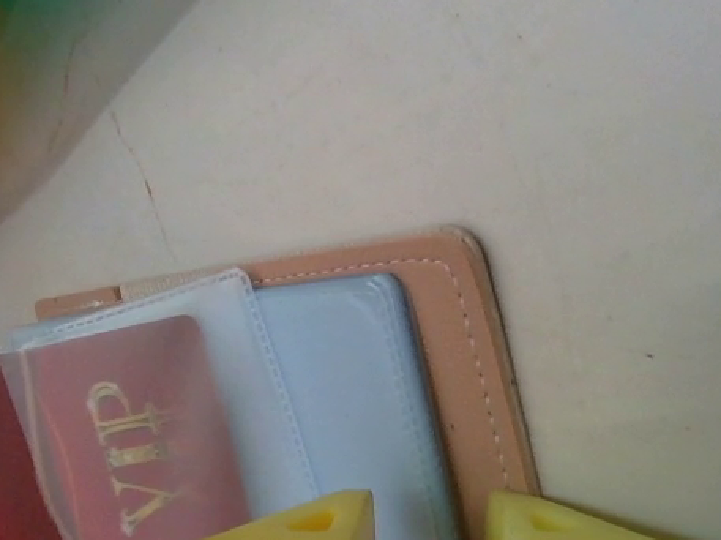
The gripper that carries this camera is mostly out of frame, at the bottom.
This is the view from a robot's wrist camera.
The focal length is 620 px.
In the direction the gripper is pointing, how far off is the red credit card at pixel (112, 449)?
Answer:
about 1.9 cm
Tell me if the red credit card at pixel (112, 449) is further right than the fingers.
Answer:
no
